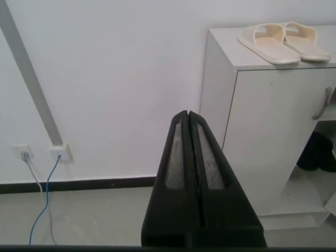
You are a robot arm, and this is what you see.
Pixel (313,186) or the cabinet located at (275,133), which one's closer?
The cabinet located at (275,133) sits closer.
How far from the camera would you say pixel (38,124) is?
Looks like 70.4 centimeters.
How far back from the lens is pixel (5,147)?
Approximately 75.1 centimeters.
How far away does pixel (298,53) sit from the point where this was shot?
Its depth is about 40.9 centimeters.
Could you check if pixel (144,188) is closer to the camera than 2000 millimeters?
yes
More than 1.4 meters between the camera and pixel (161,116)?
no
